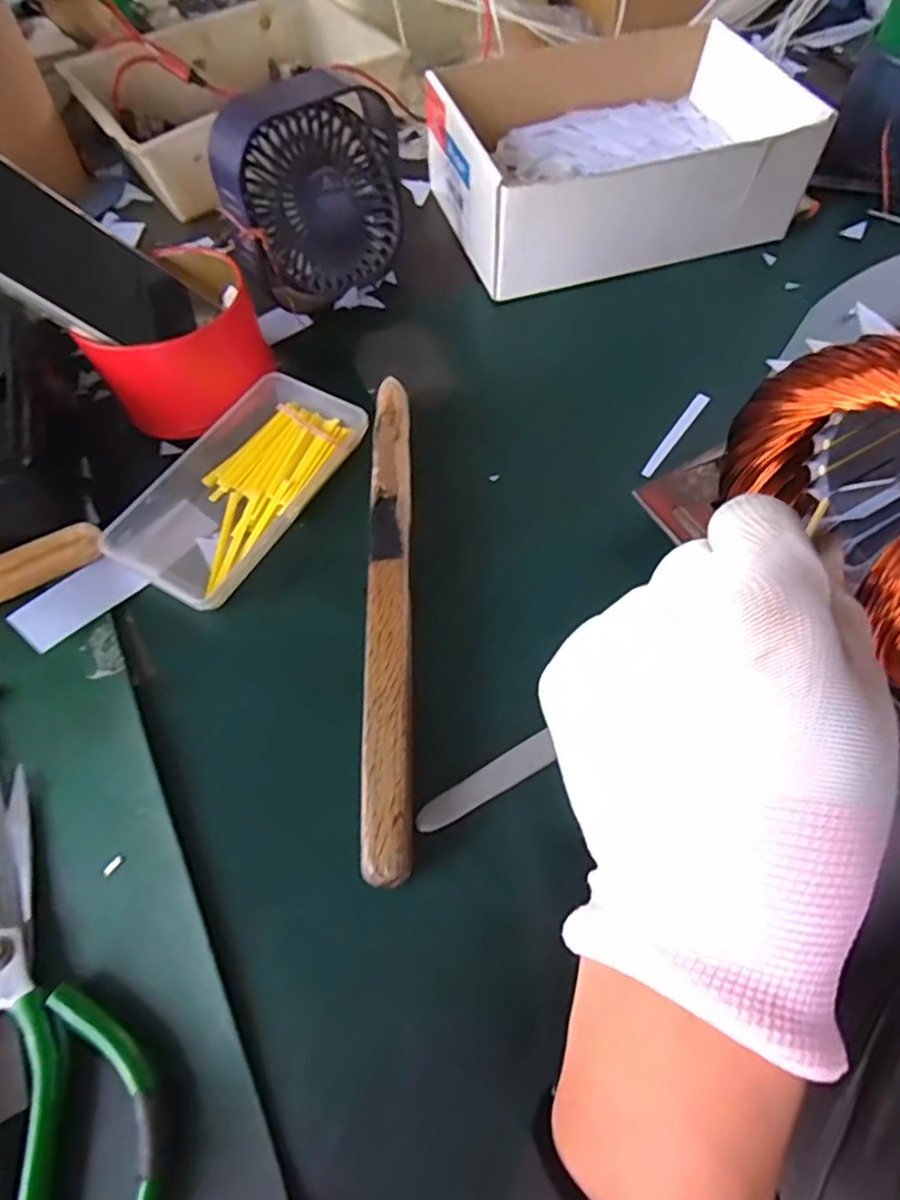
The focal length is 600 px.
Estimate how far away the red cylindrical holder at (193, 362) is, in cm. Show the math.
Edges: (114, 396), (244, 280)
Real size across the line of sight ≈ 10.7 cm
Size in pixels = √((244 − 114)² + (396 − 280)²) = 174 px
Depth = focal length × real size ÷ size in pixels = 600 × 10.7 ÷ 174 = 36.9 cm
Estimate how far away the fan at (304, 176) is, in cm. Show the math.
Edges: (307, 69), (307, 314)
Real size across the line of sight ≈ 16.2 cm
Size in pixels = 314 − 69 = 245 px
Depth = focal length × real size ÷ size in pixels = 600 × 16.2 ÷ 245 = 39.7 cm
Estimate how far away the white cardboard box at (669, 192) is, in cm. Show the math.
Edges: (432, 195), (830, 107)
Real size across the line of sight ≈ 30.4 cm
Size in pixels = √((830 − 432)² + (195 − 107)²) = 408 px
Depth = focal length × real size ÷ size in pixels = 600 × 30.4 ÷ 408 = 44.7 cm
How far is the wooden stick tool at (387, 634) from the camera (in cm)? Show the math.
Edges: (387, 376), (387, 888)
Real size across the line of sight ≈ 25.6 cm
Size in pixels = 888 − 376 = 512 px
Depth = focal length × real size ÷ size in pixels = 600 × 25.6 ÷ 512 = 30.0 cm
